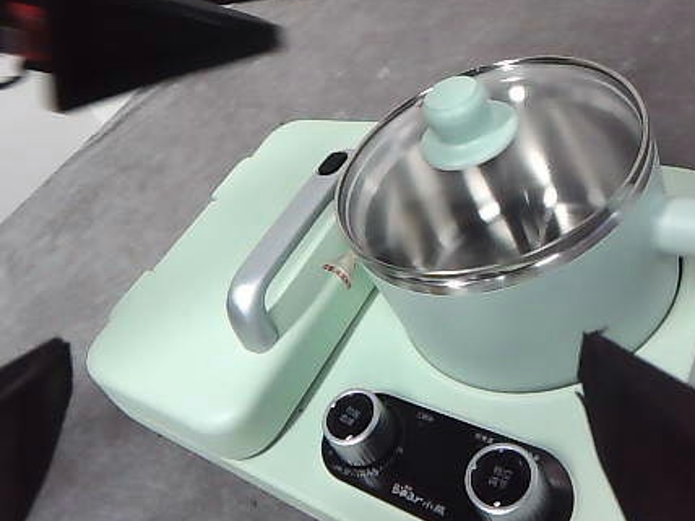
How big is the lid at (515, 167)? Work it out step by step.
Real size ~ 15.3 cm
Opposite edges: (345, 233), (645, 117)
Size in the image = sqrt((645 - 345)**2 + (233 - 117)**2) = 322 px
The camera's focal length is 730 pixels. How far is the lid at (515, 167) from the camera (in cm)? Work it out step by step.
Depth = focal length * real size / size in the image = 730 * 15.3 / 322 = 34.7 cm
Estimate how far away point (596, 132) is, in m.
0.343
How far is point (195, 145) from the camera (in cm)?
84.9
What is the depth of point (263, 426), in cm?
40.1
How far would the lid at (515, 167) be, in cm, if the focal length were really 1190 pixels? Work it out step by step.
Depth = focal length * real size / size in the image = 1190 * 15.3 / 322 = 56.5 cm
